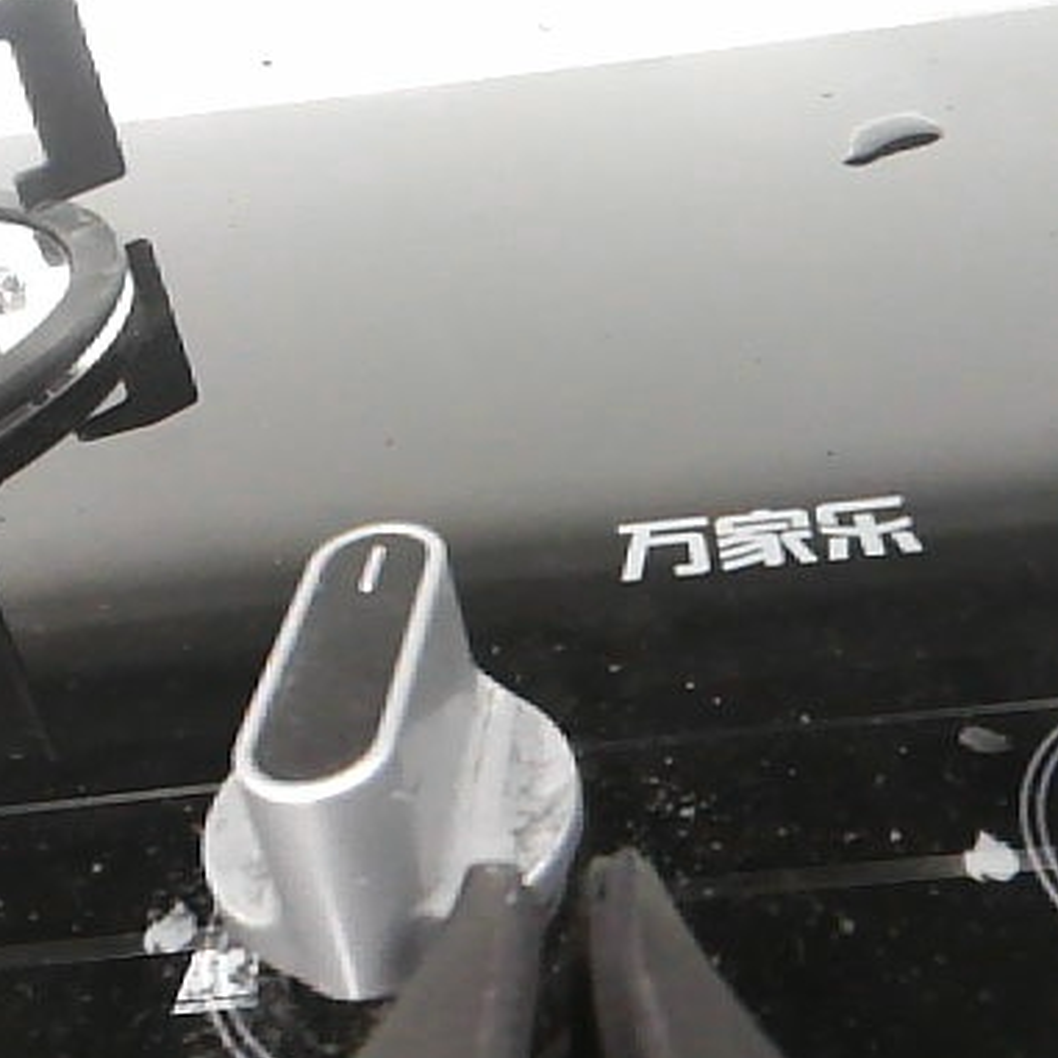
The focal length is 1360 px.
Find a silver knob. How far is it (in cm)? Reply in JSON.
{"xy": [390, 773], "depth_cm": 12.7}
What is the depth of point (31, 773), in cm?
20.2
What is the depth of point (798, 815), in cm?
17.4
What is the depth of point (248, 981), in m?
0.163
